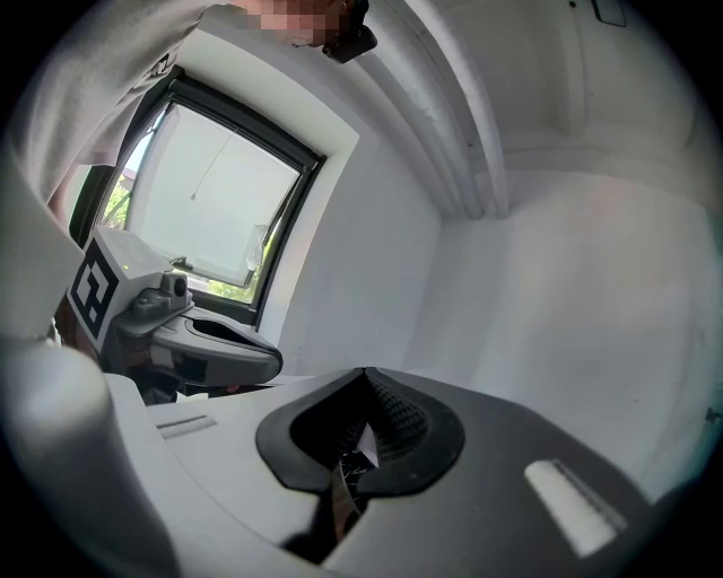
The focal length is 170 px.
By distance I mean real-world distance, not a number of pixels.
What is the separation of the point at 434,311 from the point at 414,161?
3.275 feet

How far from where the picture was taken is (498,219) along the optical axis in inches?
38.87

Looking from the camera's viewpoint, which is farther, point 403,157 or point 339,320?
point 403,157

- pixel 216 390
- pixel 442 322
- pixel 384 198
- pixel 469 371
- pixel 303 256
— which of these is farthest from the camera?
pixel 442 322

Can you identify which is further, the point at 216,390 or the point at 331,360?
the point at 331,360

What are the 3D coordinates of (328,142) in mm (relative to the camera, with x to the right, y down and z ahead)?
(-170, -692, 664)

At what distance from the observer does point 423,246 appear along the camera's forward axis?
1.13m

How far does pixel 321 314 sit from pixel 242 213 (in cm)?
71.1

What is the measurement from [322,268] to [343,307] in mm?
207

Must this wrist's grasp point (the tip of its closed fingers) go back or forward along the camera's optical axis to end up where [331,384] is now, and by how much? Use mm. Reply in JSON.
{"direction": "back", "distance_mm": 22}

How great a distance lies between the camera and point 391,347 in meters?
1.06

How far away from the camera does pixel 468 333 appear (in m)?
0.98

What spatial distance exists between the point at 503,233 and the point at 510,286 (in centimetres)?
37.9

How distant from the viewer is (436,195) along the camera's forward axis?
3.572 feet

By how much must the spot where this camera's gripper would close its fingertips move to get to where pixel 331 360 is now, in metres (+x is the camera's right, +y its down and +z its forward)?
(-0.138, 0.273, 0.617)

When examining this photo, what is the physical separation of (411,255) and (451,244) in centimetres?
43.1

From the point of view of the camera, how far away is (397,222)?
89.2 cm

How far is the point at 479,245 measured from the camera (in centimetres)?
105.7

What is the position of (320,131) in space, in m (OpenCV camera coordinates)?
(-0.197, -0.705, 0.600)

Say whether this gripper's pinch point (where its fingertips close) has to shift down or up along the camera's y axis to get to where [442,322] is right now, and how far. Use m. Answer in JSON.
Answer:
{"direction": "down", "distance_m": 0.188}

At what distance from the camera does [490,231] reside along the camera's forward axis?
101.8 cm

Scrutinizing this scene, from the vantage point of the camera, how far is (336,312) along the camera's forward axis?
2.300ft

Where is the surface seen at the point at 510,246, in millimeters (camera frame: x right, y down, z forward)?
(957, -270, 907)

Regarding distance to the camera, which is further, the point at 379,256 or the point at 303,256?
the point at 379,256

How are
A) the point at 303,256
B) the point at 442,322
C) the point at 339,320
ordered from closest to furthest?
the point at 303,256 → the point at 339,320 → the point at 442,322

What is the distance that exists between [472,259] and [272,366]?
4.239ft

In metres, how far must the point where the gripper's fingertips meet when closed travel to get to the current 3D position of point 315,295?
0.53
